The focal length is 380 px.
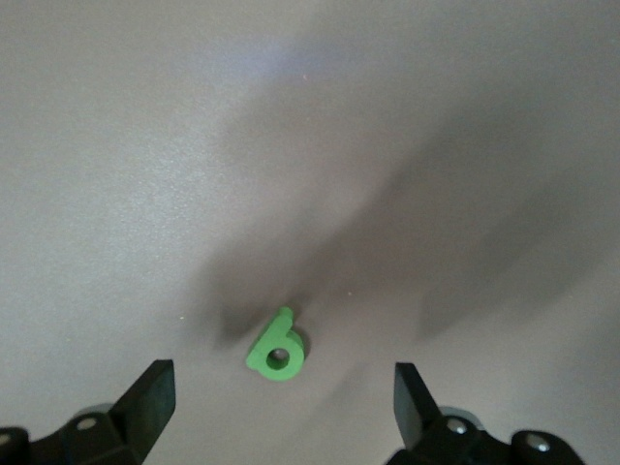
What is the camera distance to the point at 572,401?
0.628 ft

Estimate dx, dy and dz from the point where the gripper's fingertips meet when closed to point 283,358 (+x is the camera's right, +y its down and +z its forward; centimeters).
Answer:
(-0.3, 0.1, 1.9)

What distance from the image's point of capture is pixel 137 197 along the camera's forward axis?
164mm

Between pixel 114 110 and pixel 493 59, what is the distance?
0.158 meters

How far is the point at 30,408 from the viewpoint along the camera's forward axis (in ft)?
0.620

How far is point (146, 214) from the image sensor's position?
0.166 metres

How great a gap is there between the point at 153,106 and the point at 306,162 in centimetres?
6.8

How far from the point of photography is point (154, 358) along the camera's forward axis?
183 millimetres

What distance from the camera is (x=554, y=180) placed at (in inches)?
6.47

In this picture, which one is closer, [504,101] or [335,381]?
[504,101]

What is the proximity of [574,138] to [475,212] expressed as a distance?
0.052 meters

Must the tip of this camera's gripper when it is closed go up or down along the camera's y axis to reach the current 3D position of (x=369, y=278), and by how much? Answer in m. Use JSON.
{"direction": "up", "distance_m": 0.039}

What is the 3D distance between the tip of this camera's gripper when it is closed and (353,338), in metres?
0.036

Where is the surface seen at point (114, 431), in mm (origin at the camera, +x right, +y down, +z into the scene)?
(-55, 55, 103)

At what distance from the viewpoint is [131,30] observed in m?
0.149

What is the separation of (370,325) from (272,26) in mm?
137

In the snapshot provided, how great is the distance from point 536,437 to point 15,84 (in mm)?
221

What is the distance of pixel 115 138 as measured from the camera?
0.158 metres

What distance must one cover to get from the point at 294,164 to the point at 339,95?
0.112 ft

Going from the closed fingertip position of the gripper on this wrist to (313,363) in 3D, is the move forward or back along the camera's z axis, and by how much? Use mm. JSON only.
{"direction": "forward", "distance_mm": 21}

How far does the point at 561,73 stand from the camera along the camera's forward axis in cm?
15.4

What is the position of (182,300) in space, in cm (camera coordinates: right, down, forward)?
(-6.1, 3.1, 17.6)

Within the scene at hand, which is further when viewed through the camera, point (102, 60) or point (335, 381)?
point (335, 381)

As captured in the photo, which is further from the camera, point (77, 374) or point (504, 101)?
point (77, 374)

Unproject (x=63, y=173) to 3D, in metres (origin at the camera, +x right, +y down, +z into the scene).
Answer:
(-0.108, -0.026, 0.162)
